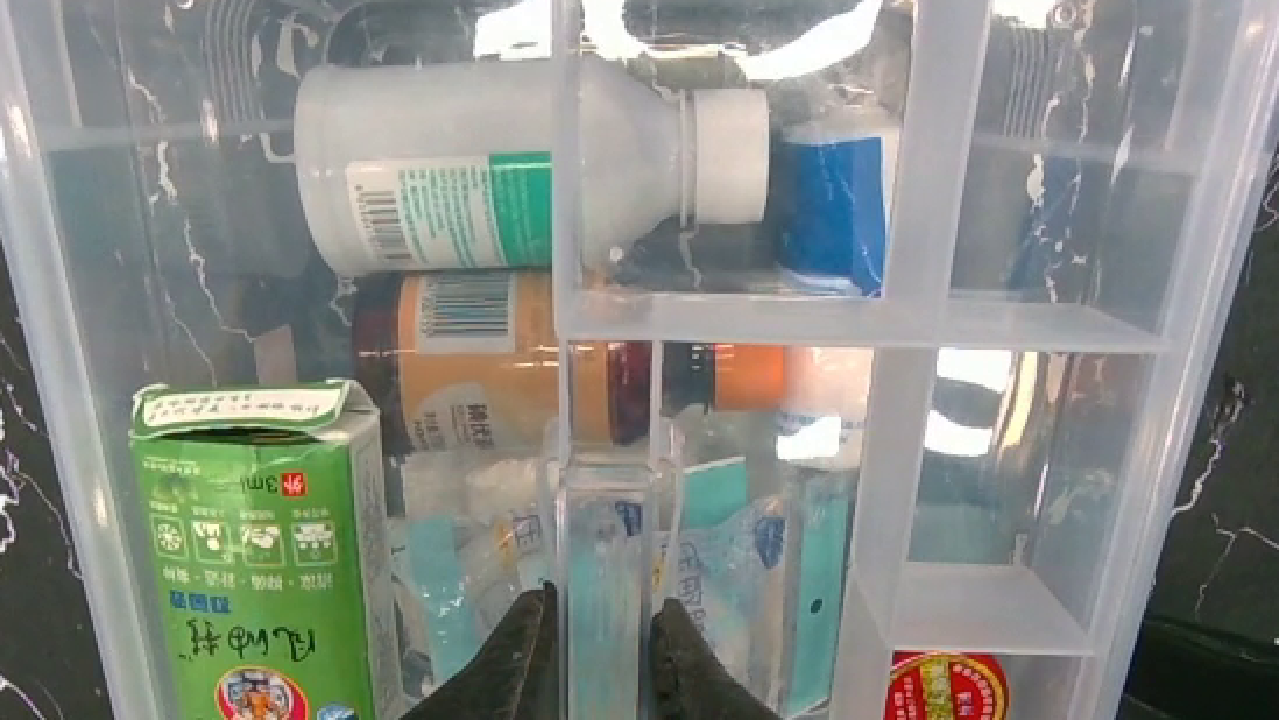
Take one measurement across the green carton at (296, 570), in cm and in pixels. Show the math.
Actual size ~ 3.5 cm
Endpoints: (156, 584), (388, 561)
Size in the image = sqrt((388 - 156)**2 + (584 - 561)**2) = 233 px
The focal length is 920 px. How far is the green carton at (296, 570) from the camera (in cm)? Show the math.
Distance from the camera = focal length * actual size / size in the image = 920 * 3.5 / 233 = 13.8 cm
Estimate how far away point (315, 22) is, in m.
0.212
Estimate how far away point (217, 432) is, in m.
0.133
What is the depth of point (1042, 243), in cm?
22.5
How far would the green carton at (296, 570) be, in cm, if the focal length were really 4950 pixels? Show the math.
Distance from the camera = focal length * actual size / size in the image = 4950 * 3.5 / 233 = 74.4 cm
